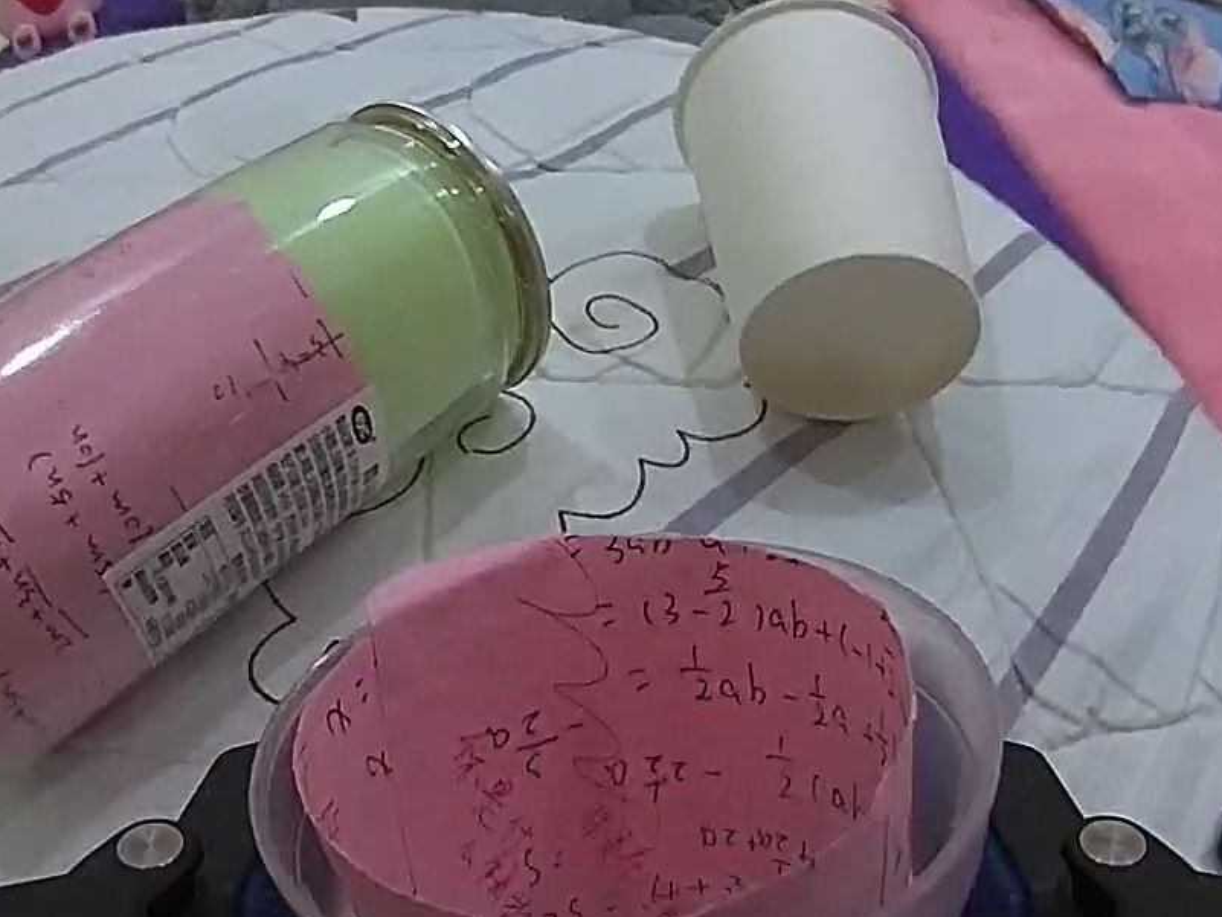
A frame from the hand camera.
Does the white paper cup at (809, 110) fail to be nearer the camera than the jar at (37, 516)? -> yes
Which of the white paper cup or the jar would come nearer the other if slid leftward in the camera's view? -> the white paper cup
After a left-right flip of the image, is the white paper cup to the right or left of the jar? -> left
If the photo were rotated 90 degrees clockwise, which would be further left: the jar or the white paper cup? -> the jar
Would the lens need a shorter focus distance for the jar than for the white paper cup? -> yes
